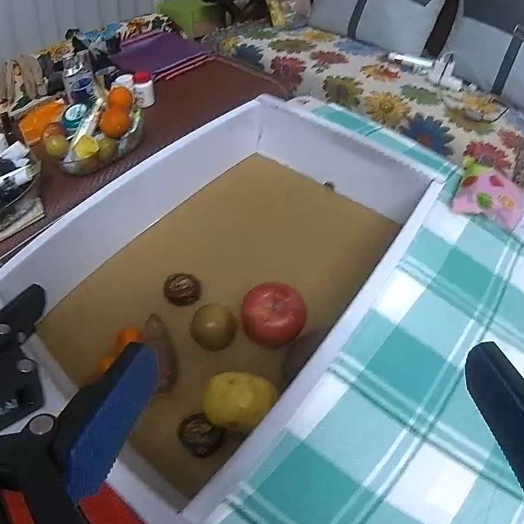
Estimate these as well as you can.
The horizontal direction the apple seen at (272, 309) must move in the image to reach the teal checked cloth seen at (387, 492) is right.
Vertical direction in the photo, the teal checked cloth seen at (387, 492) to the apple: up.
